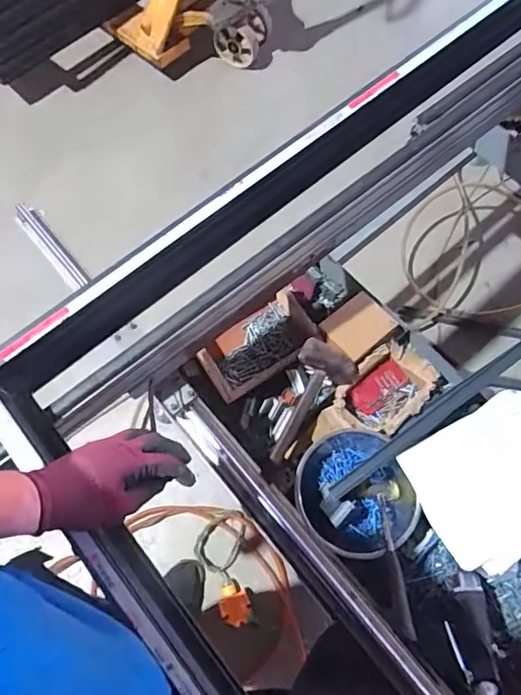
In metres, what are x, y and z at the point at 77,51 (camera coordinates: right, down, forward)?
(-0.787, -1.272, 2.211)

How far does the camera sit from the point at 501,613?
0.881 m

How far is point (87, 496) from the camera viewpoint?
1.765 ft

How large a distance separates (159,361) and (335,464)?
1.359 ft

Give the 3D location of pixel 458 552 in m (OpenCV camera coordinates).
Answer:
(0.328, 0.340, 0.853)

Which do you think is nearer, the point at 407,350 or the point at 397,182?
the point at 397,182

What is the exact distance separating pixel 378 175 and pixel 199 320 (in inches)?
15.00

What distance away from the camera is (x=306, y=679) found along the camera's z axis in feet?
3.202

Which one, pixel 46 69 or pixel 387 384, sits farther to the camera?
pixel 46 69

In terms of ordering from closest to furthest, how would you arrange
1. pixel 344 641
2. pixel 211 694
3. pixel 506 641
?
pixel 211 694
pixel 506 641
pixel 344 641

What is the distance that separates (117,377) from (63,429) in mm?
105

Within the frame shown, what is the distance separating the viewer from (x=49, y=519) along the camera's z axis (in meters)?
0.524

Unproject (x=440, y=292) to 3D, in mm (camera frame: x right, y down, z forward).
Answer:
(619, -189, 1775)

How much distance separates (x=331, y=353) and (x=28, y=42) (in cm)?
189.4

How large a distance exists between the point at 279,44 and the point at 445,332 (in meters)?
1.484

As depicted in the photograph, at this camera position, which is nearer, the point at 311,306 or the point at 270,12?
the point at 311,306

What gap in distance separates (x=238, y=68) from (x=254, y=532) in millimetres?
1966

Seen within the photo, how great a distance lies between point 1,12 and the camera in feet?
5.975

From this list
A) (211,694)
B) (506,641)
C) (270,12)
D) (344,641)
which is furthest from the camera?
(270,12)

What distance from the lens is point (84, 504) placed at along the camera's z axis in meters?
0.534

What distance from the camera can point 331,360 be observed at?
0.962 m

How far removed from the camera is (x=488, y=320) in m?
1.723

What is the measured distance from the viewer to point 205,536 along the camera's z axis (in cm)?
149.4
